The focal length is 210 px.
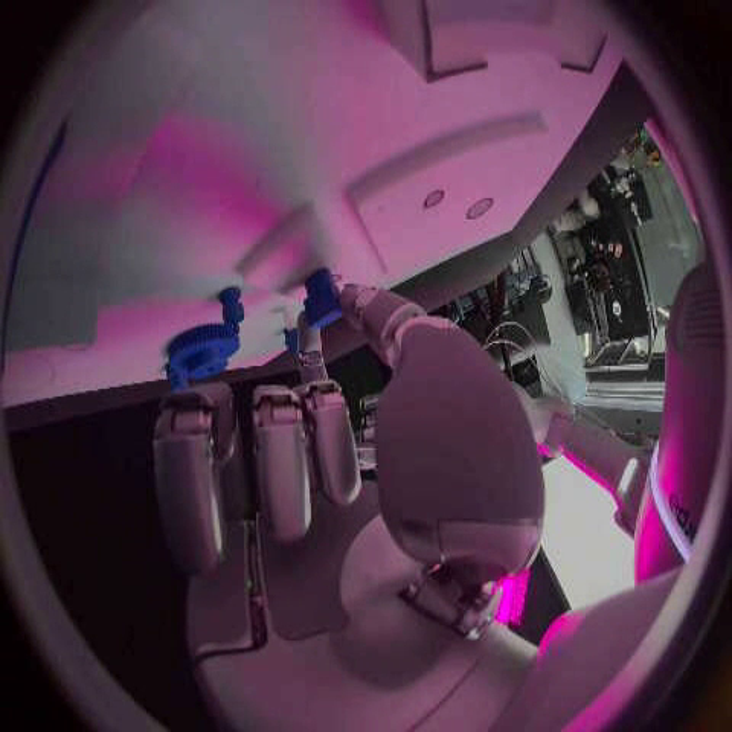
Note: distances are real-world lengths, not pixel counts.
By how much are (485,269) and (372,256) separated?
1.012 ft

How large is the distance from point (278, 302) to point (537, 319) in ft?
4.951

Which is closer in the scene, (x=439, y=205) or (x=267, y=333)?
(x=439, y=205)

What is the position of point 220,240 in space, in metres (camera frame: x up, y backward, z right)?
(0.045, -0.073, -0.063)

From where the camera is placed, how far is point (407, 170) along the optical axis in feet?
0.244

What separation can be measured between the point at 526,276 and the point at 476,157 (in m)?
1.424

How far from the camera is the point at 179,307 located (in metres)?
0.092

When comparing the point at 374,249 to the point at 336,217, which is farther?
the point at 374,249

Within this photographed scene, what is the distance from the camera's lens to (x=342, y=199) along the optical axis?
86 mm

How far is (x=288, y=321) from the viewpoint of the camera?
196 millimetres

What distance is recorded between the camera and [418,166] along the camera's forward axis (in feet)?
0.240

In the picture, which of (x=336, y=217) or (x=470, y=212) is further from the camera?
(x=470, y=212)

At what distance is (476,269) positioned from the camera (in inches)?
12.30

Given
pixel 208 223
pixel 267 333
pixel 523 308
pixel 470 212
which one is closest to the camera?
pixel 208 223

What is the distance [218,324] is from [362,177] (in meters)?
0.129

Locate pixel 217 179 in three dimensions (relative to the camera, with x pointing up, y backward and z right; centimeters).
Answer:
(5.1, -4.9, -4.9)

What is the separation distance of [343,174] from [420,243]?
0.292ft

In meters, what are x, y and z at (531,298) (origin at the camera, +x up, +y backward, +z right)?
(0.365, -1.059, 1.134)

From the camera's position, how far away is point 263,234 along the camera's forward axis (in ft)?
0.274

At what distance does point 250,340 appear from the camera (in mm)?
201

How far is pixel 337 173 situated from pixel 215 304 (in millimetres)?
99

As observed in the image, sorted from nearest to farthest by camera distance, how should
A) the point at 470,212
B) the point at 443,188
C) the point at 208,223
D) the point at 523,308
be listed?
the point at 208,223
the point at 443,188
the point at 470,212
the point at 523,308

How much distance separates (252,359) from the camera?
26.2 centimetres
